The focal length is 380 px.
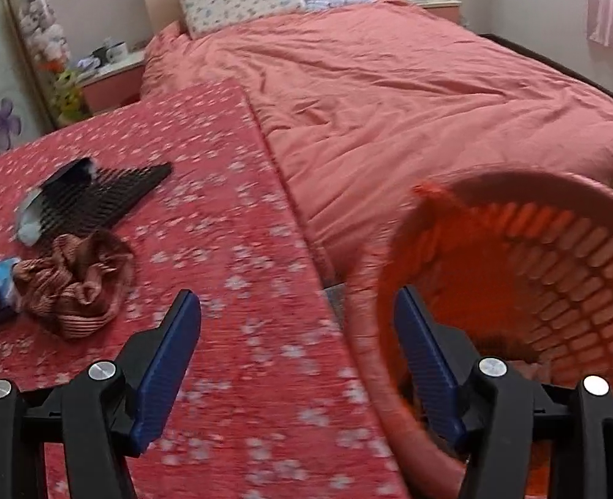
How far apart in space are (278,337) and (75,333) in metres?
0.117

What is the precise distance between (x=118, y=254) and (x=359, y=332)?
159mm

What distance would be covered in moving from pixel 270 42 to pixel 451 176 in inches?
54.78

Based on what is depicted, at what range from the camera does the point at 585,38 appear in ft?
5.166

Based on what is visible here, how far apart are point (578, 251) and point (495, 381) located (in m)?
0.283

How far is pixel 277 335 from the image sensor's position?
0.191 meters

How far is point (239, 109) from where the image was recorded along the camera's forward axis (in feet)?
1.266

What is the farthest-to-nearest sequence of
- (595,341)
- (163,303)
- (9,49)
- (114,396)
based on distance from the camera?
(9,49), (595,341), (163,303), (114,396)

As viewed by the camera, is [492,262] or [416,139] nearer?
[492,262]

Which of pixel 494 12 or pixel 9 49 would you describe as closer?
pixel 9 49

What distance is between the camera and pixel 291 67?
1.145 m

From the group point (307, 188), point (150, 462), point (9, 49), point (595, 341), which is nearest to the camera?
point (150, 462)

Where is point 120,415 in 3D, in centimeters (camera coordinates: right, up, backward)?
(-3.8, -3.6, -6.8)

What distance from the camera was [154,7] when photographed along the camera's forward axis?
161.0 centimetres

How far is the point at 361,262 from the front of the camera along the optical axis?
0.231 metres

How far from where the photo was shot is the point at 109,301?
0.204m

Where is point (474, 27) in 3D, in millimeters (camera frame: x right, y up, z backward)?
(1294, 1624, -2286)

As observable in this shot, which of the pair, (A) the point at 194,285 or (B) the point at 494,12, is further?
(B) the point at 494,12

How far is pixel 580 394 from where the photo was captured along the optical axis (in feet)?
0.209

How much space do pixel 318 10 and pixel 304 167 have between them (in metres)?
1.456

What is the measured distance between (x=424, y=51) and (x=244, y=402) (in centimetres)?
128.7

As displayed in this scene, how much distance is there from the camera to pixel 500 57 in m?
1.042

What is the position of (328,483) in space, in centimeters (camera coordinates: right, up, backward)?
(0.9, -9.8, -13.6)
